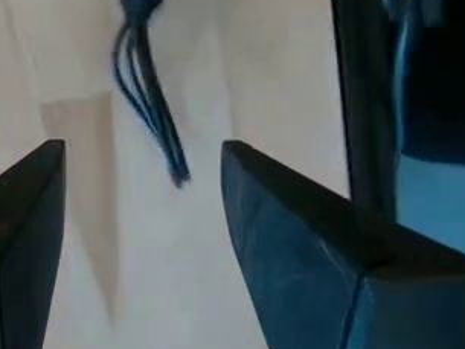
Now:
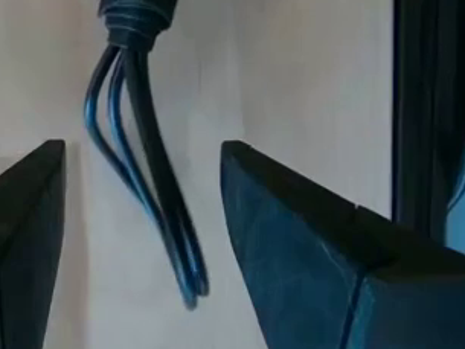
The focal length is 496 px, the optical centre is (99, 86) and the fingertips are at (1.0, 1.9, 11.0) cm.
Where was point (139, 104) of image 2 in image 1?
[143, 60]
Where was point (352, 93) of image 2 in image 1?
[306, 62]
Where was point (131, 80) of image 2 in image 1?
[138, 43]
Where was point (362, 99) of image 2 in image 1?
[313, 66]
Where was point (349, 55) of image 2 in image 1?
[301, 33]
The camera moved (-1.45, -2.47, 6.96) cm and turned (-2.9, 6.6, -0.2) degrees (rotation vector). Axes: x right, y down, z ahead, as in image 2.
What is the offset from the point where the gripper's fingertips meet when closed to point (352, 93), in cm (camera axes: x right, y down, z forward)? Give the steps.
In image 1: (306, 62)
Lens distortion: small
With the camera's turn undone = (306, 62) rotated by (2.9, -6.6, 0.2) degrees = (242, 39)
Shift in x = 242 - 352 = -110 px
Pixels from centre = 242 - 99 = 143 px
Depth = (focal length · move right - pixels from centre · move ahead) / shift = (496 · (-1.45) - 143 · 6.96) / (-110) = (-719.2 - 995.28) / (-110) = -1714.48 / (-110) = 15.6 cm
Right of the camera = (x - centre x) · depth / focal length = (352 - 99) · 15.6 / 496 = 8.0 cm
Down from the camera = (y - centre y) · depth / focal length = (93 - 86) · 15.6 / 496 = 0.2 cm
Offset = (right, down, depth) - fingertips = (8.0, 0.2, 15.6) - (1.0, 1.9, 11.0) = (7.0, -1.7, 4.6) cm
Would the fingertips close on that exact spot? no
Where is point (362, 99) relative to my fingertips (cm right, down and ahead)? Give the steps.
In image 1: (313, 66)
Lens distortion: small
With the camera's turn undone = (313, 66) rotated by (2.9, -6.6, 0.2) degrees = (249, 43)
Shift in x = 249 - 362 = -113 px
Pixels from centre = 249 - 99 = 150 px
Depth = (focal length · move right - pixels from centre · move ahead) / shift = (496 · (-1.45) - 150 · 6.96) / (-113) = (-719.2 - 1044) / (-113) = -1763.2 / (-113) = 15.6 cm
Right of the camera = (x - centre x) · depth / focal length = (362 - 99) · 15.6 / 496 = 8.3 cm
Down from the camera = (y - centre y) · depth / focal length = (99 - 86) · 15.6 / 496 = 0.4 cm
Offset = (right, down, depth) - fingertips = (8.3, 0.4, 15.6) - (1.0, 1.9, 11.0) = (7.3, -1.5, 4.6) cm
Would the fingertips close on that exact spot? no
